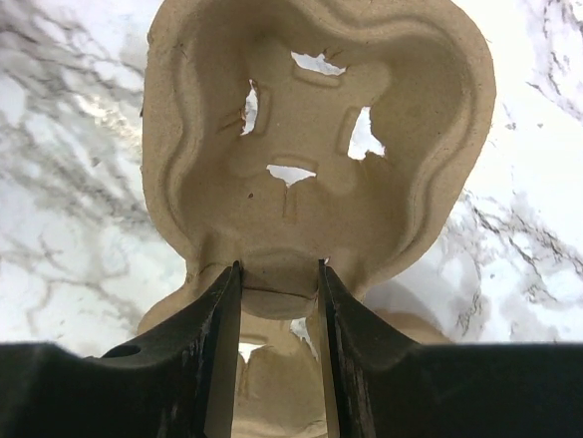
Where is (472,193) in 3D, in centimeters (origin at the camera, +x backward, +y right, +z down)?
(-29.2, 13.7, -1.9)

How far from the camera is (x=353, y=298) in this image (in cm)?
10.7

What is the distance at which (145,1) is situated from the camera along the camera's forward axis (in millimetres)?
249

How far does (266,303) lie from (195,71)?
0.286 feet

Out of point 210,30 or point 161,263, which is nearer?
point 210,30

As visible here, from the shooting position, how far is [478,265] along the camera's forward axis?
12.26 inches

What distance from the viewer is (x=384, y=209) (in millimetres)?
150

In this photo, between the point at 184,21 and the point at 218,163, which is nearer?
the point at 184,21

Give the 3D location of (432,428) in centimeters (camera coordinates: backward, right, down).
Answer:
(-4.0, 1.5, 2.2)

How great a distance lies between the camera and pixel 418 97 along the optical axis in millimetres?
128

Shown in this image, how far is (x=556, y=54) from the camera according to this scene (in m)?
0.261

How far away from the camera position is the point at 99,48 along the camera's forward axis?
0.845ft

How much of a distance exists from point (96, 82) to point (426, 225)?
24.0cm

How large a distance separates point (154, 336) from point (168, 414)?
0.022 meters

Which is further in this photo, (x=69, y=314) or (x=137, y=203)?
(x=69, y=314)

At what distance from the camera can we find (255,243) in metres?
0.145

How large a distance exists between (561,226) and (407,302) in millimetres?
134

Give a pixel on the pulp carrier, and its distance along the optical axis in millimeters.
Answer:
[314,132], 151 millimeters
